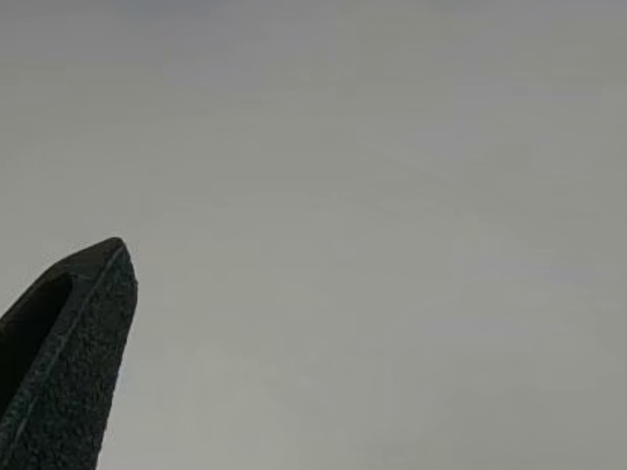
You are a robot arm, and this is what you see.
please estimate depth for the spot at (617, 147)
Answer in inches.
13.4 inches.
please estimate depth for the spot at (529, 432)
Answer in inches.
9.9 inches.
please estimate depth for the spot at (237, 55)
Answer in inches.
16.7 inches.
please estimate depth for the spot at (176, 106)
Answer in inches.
15.7 inches.
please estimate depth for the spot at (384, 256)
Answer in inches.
12.3 inches.
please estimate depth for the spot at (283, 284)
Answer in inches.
12.1 inches.
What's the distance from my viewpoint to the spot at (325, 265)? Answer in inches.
12.3 inches.
